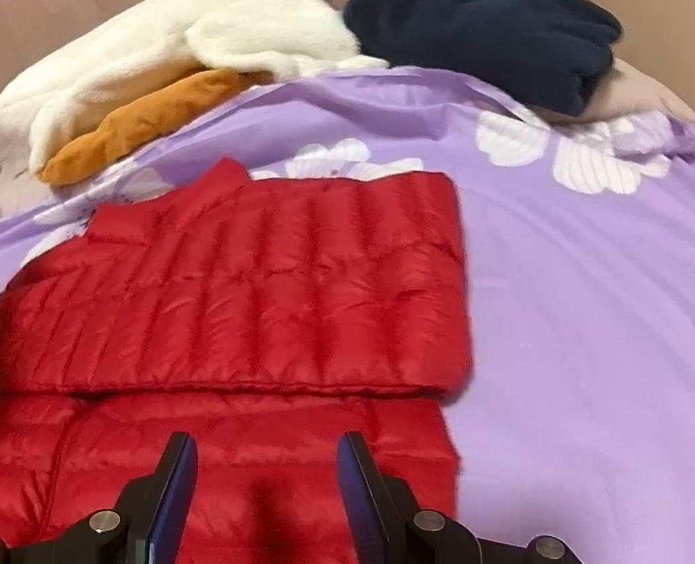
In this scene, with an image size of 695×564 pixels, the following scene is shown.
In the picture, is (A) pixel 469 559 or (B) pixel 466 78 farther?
(B) pixel 466 78

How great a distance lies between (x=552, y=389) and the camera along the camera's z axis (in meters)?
0.174

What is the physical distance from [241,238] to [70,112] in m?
0.306

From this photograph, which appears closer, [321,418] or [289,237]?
[321,418]

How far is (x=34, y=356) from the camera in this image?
0.637 feet

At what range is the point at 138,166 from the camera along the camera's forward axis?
1.230ft

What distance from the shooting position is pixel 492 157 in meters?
0.330

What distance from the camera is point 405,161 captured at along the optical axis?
35.2 centimetres

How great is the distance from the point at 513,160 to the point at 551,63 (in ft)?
0.362

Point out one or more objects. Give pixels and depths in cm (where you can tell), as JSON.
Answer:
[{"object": "white fleece garment", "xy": [171, 54], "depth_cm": 36.2}, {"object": "orange garment", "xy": [143, 122], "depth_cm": 36.6}, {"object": "purple floral bedspread", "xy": [610, 312]}, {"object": "dark navy garment", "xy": [482, 34], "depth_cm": 32.8}]

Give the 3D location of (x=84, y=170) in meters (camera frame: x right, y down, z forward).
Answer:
(-0.278, -0.131, 0.373)

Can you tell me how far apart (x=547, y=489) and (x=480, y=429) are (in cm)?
4.2

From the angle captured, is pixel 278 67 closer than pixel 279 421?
No

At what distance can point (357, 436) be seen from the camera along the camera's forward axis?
0.105 meters

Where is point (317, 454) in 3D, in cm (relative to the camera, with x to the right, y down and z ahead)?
(-1.1, 6.8, 15.2)

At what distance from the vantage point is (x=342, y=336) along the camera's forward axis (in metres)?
0.180

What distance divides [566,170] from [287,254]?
24.1 centimetres

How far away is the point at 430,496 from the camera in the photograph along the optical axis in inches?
5.21
